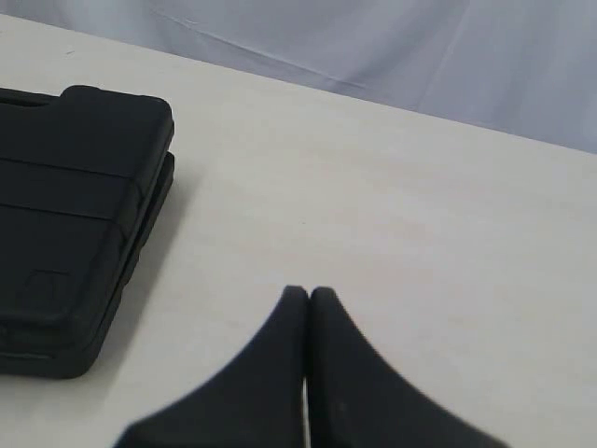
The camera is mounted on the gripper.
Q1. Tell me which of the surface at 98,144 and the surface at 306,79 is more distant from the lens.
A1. The surface at 306,79 is more distant.

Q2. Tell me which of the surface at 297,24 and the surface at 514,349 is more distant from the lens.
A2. The surface at 297,24 is more distant.

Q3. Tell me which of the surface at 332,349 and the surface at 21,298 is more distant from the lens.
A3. The surface at 21,298 is more distant.

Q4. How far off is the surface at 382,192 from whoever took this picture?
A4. Close to 46.9 centimetres.

